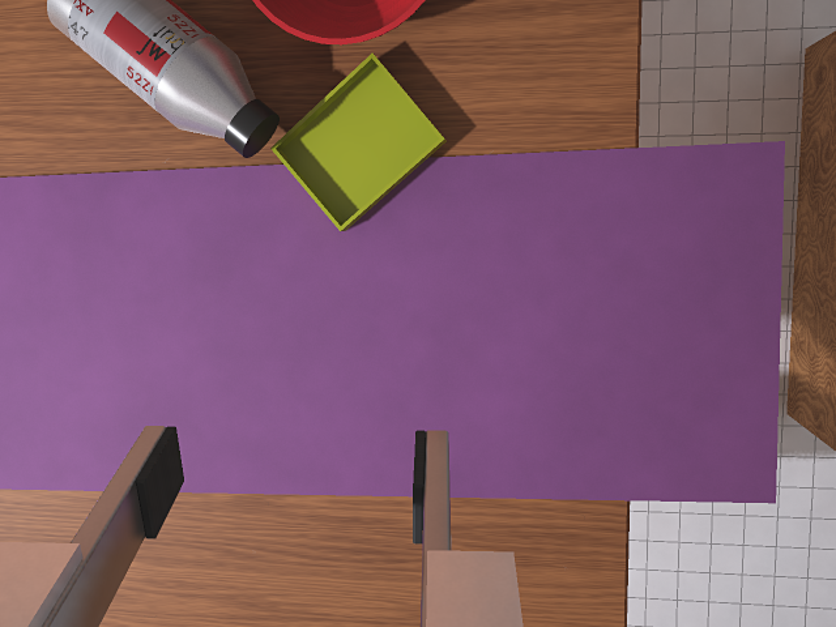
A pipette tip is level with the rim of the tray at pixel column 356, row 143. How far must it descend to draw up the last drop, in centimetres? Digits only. 1
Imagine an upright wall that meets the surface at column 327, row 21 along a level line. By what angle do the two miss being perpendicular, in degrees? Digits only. 45
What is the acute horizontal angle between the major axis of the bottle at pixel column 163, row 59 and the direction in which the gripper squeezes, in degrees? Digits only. 38
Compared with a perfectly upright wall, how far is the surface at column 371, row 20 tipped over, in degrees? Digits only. 45
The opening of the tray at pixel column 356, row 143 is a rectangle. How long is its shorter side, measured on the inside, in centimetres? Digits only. 6
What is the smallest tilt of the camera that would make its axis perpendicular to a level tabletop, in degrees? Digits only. 11
